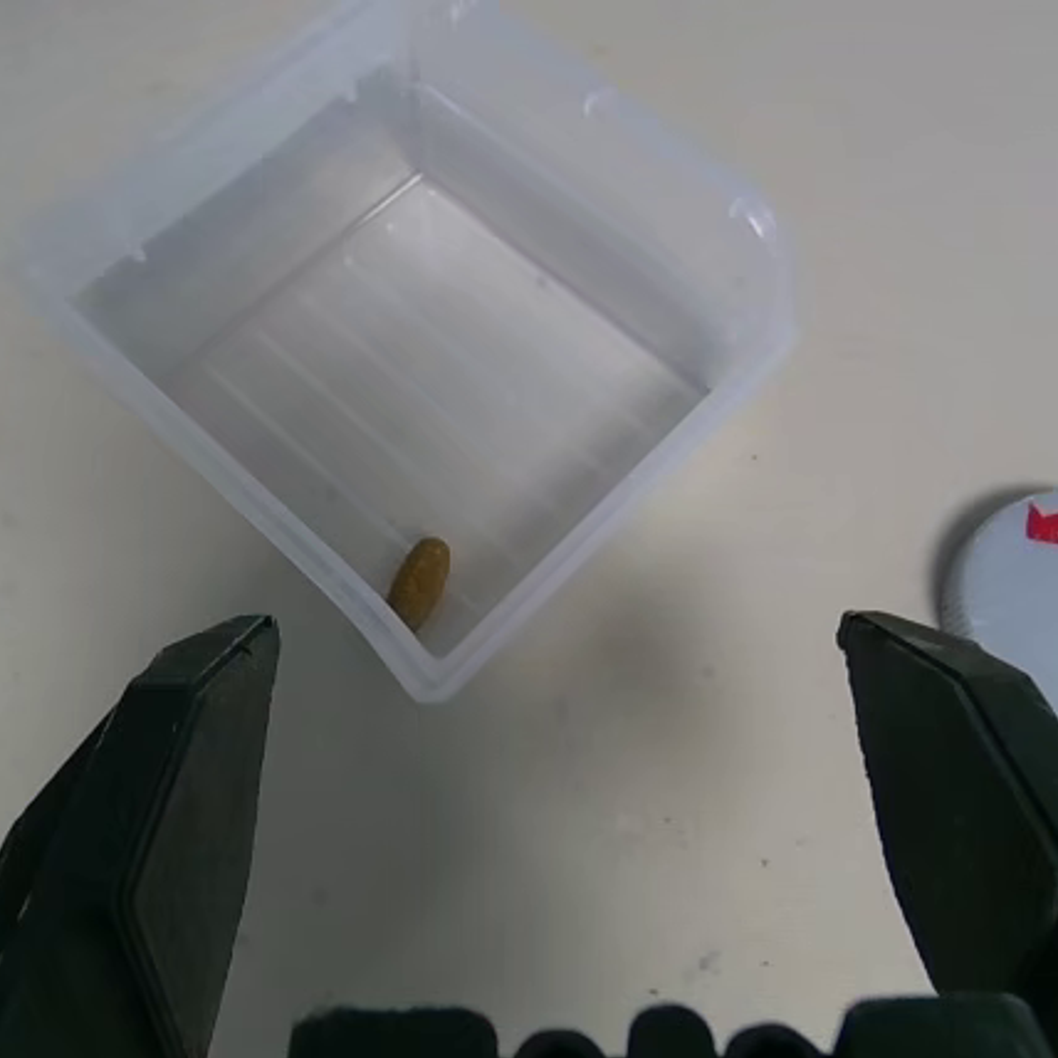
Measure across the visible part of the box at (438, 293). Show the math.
Physical size ~ 11.2 cm
Endpoints: (237, 85), (637, 499)
Apparent size = sqrt((637 - 237)**2 + (499 - 85)**2) = 576 px
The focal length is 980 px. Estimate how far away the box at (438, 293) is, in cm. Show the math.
Depth = focal length * physical size / apparent size = 980 * 11.2 / 576 = 19.1 cm
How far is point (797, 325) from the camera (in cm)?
21.2
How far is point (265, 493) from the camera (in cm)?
19.8
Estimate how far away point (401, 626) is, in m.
0.185
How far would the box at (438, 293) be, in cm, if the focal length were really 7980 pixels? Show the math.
Depth = focal length * physical size / apparent size = 7980 * 11.2 / 576 = 155.2 cm
